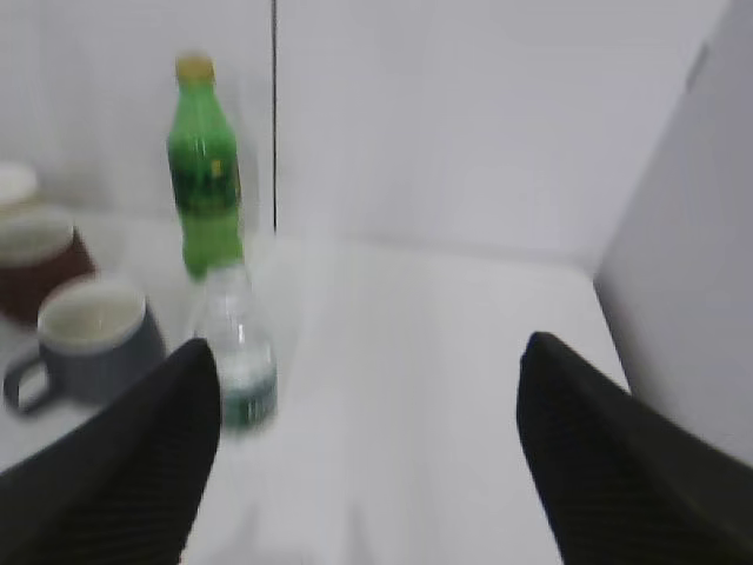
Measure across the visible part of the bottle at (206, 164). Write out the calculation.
Actual size ≈ 5.5 cm
Edges: (171, 169), (236, 161)
Size in pixels = √((236 - 171)² + (169 - 161)²) = 65 px
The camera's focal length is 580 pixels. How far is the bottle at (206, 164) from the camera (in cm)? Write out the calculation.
Distance from the camera = focal length · actual size / size in pixels = 580 · 5.5 / 65 = 49.1 cm
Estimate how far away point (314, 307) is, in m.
0.549
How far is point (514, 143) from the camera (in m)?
0.571
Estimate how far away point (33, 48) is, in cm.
54.1
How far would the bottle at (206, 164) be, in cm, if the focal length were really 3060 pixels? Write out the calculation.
Distance from the camera = focal length · actual size / size in pixels = 3060 · 5.5 / 65 = 258.9 cm
